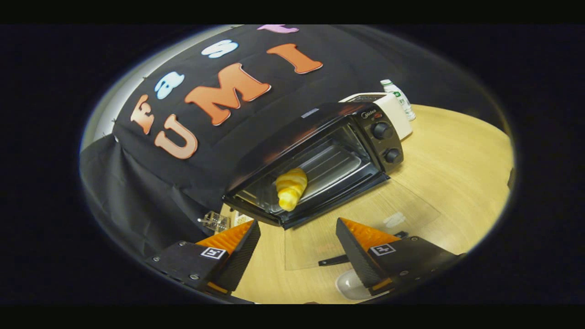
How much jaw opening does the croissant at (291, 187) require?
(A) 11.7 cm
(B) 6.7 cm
(B)
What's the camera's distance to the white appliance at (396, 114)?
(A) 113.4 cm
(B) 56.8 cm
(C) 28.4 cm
(C)
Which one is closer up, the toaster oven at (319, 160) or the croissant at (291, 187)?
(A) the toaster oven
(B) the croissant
(B)
